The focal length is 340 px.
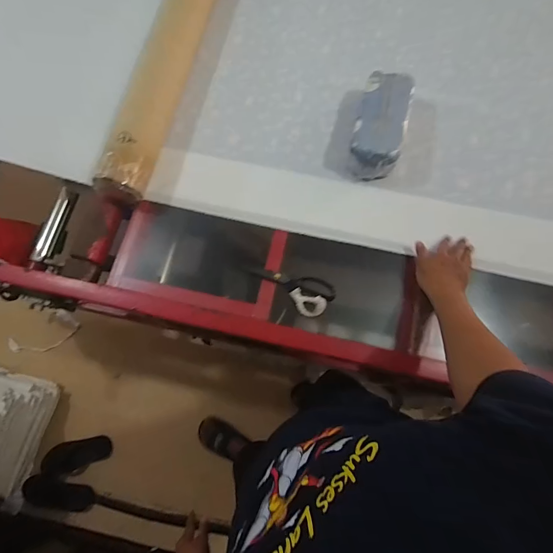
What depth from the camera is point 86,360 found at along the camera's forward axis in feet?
5.267

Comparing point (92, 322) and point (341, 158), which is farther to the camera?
point (92, 322)

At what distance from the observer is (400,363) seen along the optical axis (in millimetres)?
674

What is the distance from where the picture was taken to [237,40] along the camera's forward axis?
35.45 inches

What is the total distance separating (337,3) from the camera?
0.967 meters

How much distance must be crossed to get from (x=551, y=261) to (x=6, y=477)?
207.4cm

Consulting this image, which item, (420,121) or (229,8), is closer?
(420,121)

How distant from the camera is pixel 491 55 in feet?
2.776

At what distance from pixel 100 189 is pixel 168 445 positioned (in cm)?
125.0

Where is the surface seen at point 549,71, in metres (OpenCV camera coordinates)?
(0.666, -0.500, 0.827)

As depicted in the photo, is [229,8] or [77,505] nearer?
[229,8]

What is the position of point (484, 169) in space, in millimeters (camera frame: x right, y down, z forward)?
(462, -238, 754)

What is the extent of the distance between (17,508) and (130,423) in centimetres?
52.0

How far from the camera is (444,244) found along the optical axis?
0.725 metres

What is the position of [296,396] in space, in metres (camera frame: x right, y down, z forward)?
(0.085, 0.512, 1.449)

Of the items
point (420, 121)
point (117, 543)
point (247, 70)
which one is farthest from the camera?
point (117, 543)

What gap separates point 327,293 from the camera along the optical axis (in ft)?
2.347

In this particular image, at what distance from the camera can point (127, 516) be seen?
1.420 meters

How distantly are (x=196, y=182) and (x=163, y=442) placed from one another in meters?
1.271

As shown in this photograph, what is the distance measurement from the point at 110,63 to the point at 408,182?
1694 millimetres

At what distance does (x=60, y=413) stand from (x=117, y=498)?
17.56 inches

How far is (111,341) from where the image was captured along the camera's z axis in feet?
5.350

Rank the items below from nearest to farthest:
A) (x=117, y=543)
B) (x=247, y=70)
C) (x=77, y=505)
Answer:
1. (x=247, y=70)
2. (x=117, y=543)
3. (x=77, y=505)
